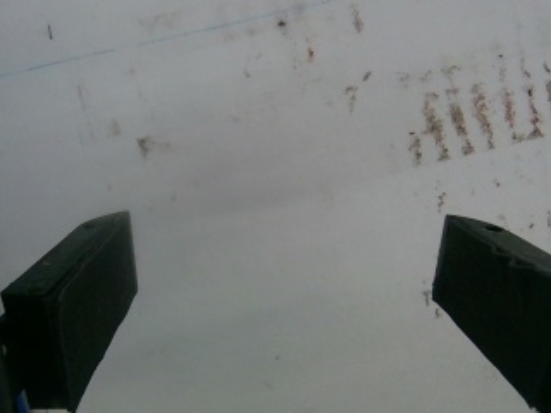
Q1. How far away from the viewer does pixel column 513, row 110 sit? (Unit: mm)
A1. roughly 174 mm

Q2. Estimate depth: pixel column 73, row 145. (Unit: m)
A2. roughly 0.150 m

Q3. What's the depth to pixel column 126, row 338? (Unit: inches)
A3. roughly 6.4 in

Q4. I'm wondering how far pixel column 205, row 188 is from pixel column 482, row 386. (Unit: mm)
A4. roughly 165 mm

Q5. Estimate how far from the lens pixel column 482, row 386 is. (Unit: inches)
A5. roughly 7.5 in

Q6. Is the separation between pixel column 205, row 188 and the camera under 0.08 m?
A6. no

